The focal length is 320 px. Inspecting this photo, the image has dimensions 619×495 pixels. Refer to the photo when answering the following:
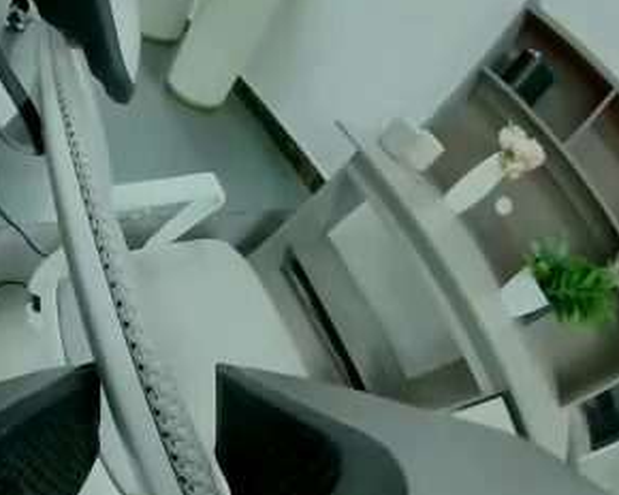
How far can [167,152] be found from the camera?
1.005m

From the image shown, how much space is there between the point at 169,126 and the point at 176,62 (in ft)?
1.184

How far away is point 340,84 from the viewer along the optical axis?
1.272 meters

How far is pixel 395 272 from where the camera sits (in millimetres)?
1199

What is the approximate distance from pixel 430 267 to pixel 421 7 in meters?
0.908

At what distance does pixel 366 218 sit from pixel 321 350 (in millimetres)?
495

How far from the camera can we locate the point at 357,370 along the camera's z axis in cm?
106.2

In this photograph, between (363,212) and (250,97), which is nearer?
(363,212)

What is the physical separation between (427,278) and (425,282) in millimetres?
11

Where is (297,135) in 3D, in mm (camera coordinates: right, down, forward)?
(-32, -493, 1434)

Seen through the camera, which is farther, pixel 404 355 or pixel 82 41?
pixel 404 355

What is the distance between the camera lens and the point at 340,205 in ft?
3.671

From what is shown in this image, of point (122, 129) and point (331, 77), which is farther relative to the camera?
point (331, 77)

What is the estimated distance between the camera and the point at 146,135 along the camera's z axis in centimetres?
98.1

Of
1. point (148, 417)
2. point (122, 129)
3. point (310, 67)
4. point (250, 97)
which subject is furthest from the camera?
point (250, 97)

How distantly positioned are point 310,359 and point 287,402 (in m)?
1.127

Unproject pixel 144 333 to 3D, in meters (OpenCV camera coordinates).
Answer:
(-0.051, 0.030, 0.094)

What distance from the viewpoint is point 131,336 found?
0.301 ft

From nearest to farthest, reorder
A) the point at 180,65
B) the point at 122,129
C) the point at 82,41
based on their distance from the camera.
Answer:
the point at 82,41, the point at 122,129, the point at 180,65

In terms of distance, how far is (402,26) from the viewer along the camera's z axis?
3.577ft

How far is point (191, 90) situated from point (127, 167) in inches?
22.84

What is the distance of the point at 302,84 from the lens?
4.497 feet

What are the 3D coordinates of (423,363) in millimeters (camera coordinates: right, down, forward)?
(404, 389, 1167)
